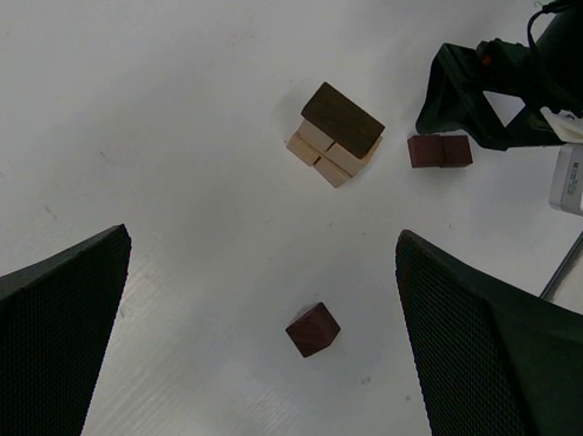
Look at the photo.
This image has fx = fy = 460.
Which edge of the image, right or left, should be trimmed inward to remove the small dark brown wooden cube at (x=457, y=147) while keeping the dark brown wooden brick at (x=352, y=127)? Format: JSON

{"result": "right"}

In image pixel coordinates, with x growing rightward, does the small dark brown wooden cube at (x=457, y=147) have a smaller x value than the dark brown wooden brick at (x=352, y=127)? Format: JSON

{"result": "no"}

